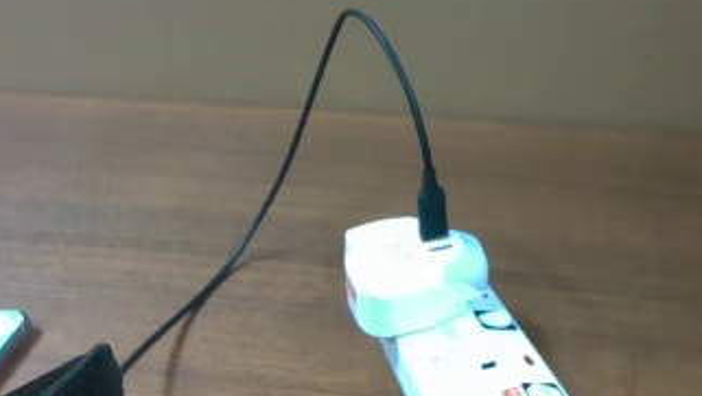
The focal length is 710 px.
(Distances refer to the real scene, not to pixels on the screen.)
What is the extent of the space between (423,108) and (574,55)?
144 millimetres

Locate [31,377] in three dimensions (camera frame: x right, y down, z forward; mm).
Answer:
(-154, 86, 385)

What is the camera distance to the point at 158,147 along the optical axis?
60.8cm

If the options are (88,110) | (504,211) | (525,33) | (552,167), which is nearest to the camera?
(504,211)

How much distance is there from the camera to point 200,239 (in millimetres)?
486

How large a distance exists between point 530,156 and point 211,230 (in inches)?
10.00

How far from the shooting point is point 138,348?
39.6 cm

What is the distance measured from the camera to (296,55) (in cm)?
64.7

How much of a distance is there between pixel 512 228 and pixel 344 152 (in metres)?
0.169

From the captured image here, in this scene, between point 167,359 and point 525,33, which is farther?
point 525,33

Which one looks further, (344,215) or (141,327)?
(344,215)

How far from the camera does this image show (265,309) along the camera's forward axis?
41.8 cm

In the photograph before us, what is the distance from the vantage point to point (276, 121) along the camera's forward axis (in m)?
0.644

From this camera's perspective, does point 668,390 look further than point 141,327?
No

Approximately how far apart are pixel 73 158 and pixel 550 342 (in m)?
0.407

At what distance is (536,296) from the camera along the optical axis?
16.13 inches

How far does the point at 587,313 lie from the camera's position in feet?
1.289

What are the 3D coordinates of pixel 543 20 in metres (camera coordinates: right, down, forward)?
(0.164, -0.150, 0.579)

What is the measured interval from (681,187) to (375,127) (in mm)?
262

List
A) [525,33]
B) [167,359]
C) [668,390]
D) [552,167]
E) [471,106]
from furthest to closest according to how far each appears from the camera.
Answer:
[471,106], [525,33], [552,167], [167,359], [668,390]

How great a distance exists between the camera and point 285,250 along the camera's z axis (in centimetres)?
46.7

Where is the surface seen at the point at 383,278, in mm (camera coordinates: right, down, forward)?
(17, 38, 344)

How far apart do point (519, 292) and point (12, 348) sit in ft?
0.890
